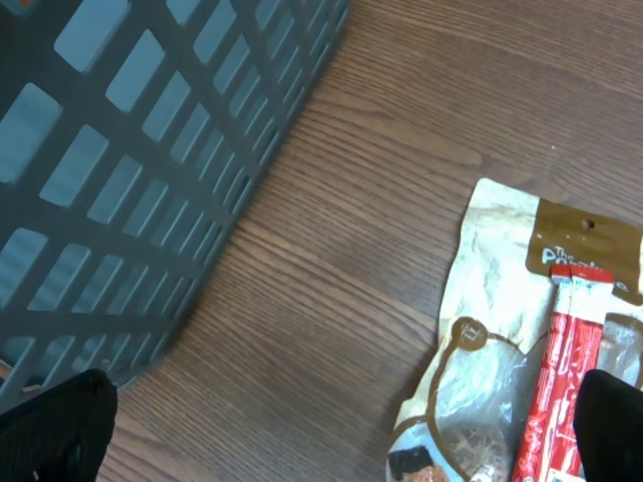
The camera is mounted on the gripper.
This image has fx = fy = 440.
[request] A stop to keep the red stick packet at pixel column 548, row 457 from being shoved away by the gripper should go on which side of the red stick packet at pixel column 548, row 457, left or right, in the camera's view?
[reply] right
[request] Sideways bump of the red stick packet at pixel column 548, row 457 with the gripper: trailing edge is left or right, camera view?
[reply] left
